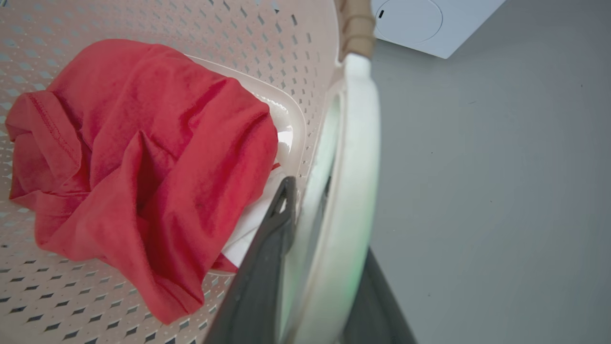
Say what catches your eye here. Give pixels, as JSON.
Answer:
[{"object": "red garment", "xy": [134, 167]}]

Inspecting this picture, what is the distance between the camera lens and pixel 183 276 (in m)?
0.156

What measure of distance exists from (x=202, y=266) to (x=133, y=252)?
1.76 inches

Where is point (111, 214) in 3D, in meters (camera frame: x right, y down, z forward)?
(-0.124, 0.029, 0.149)

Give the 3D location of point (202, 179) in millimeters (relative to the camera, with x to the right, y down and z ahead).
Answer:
(-75, 8, 175)

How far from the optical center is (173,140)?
179 millimetres

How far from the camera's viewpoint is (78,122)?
0.605 ft

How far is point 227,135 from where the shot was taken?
0.184 m

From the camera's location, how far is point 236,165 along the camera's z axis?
7.54 inches

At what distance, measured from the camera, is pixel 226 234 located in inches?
6.95

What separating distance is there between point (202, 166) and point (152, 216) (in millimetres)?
49

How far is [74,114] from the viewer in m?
0.185

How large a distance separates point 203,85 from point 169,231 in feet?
0.384

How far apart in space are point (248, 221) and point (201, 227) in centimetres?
3.6

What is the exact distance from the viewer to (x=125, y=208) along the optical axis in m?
0.150
